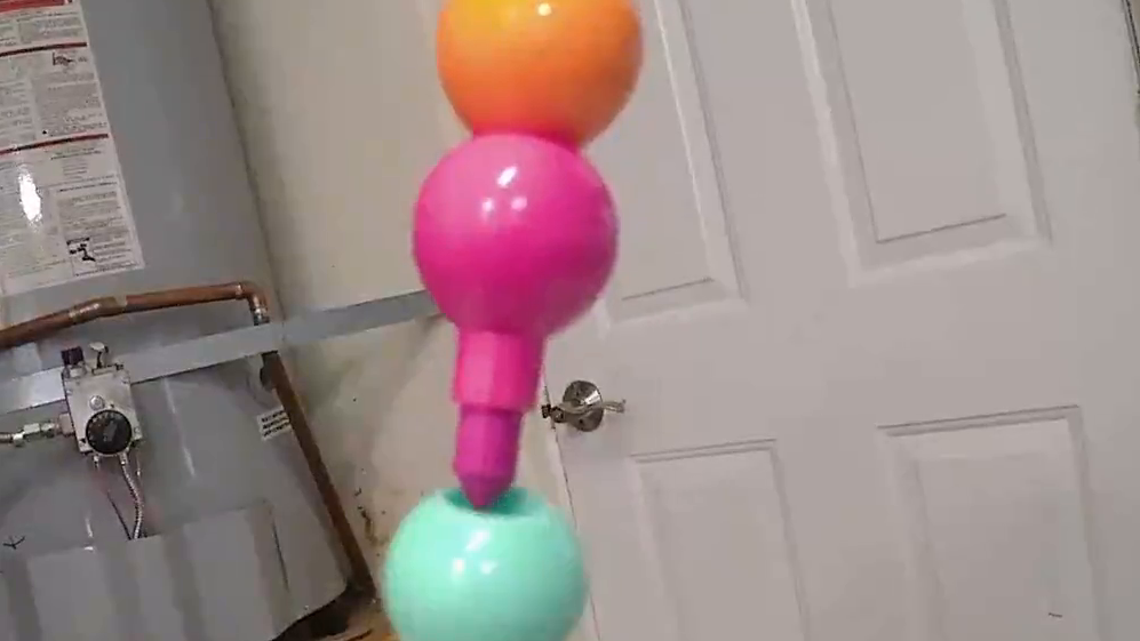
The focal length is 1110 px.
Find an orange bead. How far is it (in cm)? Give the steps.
Position in the image: (539, 41)
Edges: (438, 26), (642, 53)
Size in the image = sqrt((642 - 438)^2 + (53 - 26)^2) = 206 px
Physical size ≈ 1.8 cm
Depth = focal length * physical size / size in the image = 1110 * 1.8 / 206 = 9.7 cm
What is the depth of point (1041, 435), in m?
1.13
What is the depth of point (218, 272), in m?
1.53
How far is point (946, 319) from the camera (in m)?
1.17
